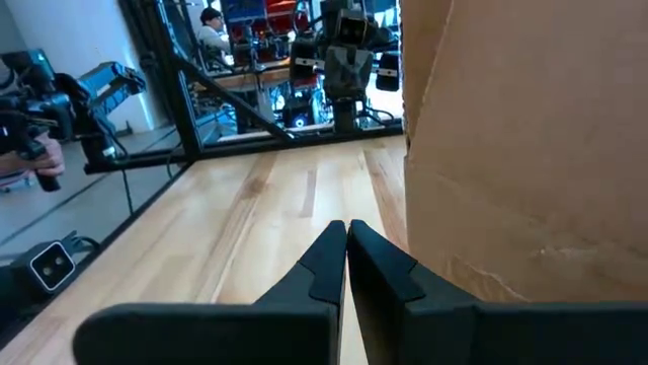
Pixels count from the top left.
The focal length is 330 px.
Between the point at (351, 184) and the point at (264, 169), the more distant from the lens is the point at (264, 169).
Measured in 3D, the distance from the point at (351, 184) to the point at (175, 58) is 49 centimetres.
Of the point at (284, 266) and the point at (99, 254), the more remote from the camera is the point at (99, 254).
